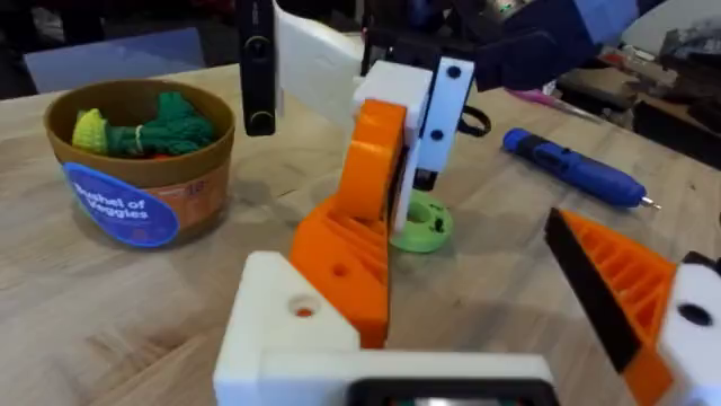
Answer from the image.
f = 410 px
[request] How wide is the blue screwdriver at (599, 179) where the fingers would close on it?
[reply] 4.5 centimeters
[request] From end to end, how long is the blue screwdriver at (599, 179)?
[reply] 24.9 centimeters
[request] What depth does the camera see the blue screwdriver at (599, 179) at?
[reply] 57.7 centimeters
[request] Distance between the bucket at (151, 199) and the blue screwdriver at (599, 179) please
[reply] 56.5 centimeters
